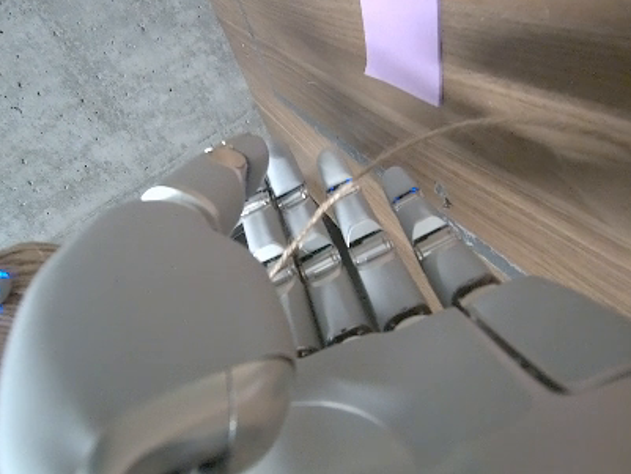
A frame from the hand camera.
what is distance of the surface at (471, 0) to the camera
(in mm) Just the number.
=> 174
distance camera the surface at (529, 148)
(in mm) Just the number.
=> 188
If you measured straight from the surface at (95, 189) to the surface at (386, 153) with a ruler, what would you get? (in mm) Just the number.
=> 709
the camera and the surface at (515, 150) less than 130 millimetres apart? (Y/N)
=> N
i need the depth for the surface at (95, 189)
(in mm) Just the number.
=> 769
